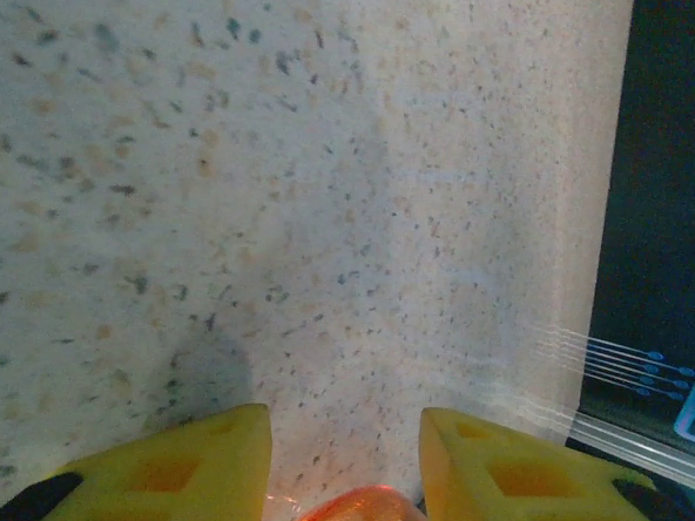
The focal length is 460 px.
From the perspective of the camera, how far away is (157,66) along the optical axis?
65 mm

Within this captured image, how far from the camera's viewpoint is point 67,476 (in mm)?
62

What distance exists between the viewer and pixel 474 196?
0.178m

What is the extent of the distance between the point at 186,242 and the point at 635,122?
46.3 centimetres

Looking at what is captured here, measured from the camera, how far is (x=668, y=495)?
2.543ft

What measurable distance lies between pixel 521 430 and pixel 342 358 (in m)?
0.333

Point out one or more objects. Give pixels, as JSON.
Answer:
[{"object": "orange carafe", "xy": [356, 516]}]

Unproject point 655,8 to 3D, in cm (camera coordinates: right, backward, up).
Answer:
(23.3, -34.8, 19.0)

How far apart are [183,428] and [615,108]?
1.469 feet

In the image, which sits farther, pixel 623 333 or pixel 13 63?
pixel 623 333

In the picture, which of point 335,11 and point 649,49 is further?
point 649,49

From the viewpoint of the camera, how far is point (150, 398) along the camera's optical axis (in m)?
0.077

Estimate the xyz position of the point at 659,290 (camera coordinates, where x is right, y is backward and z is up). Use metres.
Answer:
(0.374, -0.550, -0.036)

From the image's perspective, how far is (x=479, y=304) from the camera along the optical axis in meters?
0.215

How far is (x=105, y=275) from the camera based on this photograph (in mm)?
66

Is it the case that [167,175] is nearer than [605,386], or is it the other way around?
[167,175]

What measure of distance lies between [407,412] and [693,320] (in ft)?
1.809

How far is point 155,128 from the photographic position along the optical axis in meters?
0.067
